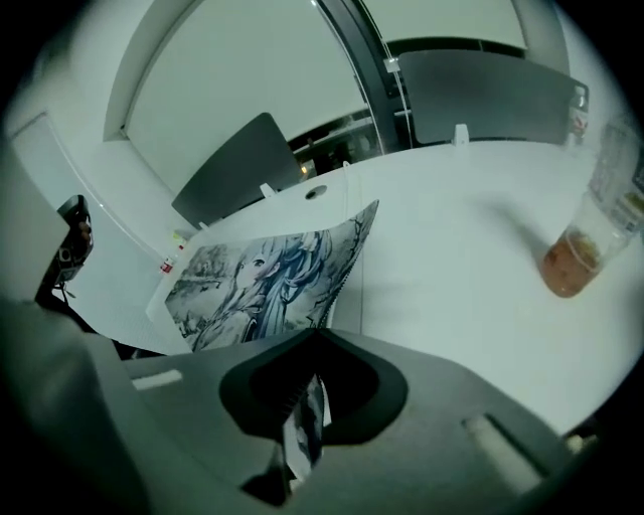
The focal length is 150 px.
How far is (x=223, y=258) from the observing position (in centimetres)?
39.8

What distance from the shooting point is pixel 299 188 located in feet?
1.55

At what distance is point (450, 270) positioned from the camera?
146 mm

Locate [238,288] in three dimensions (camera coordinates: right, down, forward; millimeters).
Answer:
(-171, 65, 285)

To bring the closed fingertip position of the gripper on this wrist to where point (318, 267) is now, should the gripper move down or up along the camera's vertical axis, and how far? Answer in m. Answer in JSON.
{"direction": "up", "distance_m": 0.036}

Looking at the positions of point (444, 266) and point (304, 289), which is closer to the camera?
point (444, 266)

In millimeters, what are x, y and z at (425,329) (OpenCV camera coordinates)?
(101, 72, 126)

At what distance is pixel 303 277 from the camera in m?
0.23

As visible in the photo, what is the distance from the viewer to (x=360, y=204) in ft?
0.94

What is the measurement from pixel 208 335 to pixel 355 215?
0.37 metres

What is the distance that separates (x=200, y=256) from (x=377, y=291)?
638mm

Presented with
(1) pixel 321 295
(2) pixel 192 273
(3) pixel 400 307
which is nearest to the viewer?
(3) pixel 400 307

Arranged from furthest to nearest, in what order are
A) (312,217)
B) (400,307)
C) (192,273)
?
(192,273), (312,217), (400,307)

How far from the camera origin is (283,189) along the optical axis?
1.725ft

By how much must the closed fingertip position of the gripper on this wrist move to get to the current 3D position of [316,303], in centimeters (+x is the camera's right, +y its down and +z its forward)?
(-0.1, 0.9, 8.9)

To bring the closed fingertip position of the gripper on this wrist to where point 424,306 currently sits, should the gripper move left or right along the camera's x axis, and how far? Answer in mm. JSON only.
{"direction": "right", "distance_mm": 113}

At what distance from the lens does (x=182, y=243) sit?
2.507 ft

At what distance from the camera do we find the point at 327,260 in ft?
0.76

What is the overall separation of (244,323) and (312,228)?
8.41 inches

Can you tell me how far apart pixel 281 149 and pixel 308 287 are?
0.43 metres

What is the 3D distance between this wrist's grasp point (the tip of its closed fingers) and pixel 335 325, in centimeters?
7.1

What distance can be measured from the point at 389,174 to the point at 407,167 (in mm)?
49

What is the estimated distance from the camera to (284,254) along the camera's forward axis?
0.28m

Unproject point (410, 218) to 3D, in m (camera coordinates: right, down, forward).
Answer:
(0.135, -0.058, 0.215)

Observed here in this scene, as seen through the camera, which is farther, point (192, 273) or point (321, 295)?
point (192, 273)

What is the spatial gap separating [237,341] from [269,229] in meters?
0.27
